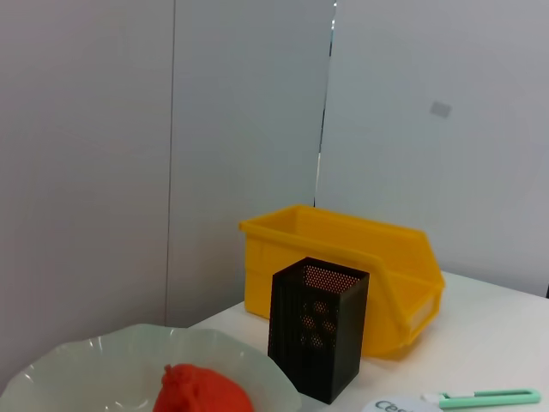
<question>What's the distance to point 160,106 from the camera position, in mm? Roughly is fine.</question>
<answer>Approximately 572 mm</answer>
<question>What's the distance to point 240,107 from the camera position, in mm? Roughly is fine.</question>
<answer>Approximately 699 mm</answer>
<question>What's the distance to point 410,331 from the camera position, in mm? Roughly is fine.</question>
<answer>Approximately 543 mm</answer>
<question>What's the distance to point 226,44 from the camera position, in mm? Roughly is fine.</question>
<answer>Approximately 649 mm</answer>
